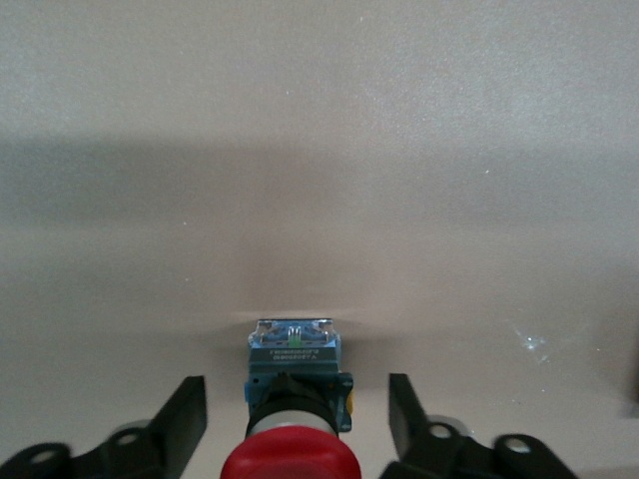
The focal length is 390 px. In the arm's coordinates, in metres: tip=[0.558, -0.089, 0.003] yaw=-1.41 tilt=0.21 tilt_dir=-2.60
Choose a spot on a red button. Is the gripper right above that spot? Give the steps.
Red button: at (293, 461)
Where the gripper would land: (297, 371)
Offset right in the image ≈ -0.002 m
Offset up in the image ≈ 0.027 m (measured in the arm's xy plane; from this camera angle, the point appears below the landing spot)
Image right, in the arm's axes = (cos(yaw), sin(yaw)) = (cos(-1.41), sin(-1.41)) = (0.160, -0.987)
Image up, in the arm's axes = (-sin(yaw), cos(yaw)) = (0.987, 0.160)
Move = offset right × image right + offset up × image up = -0.002 × (0.160, -0.987) + 0.027 × (0.987, 0.160) = (0.026, 0.006) m
Target = tip + move = (0.558, -0.089) + (0.026, 0.006) = (0.584, -0.083) m
Distance to move = √(0.026² + 0.006²) = 0.027 m
Lined up (within 0.02 m)? 0.027 ≥ 0.02, so no
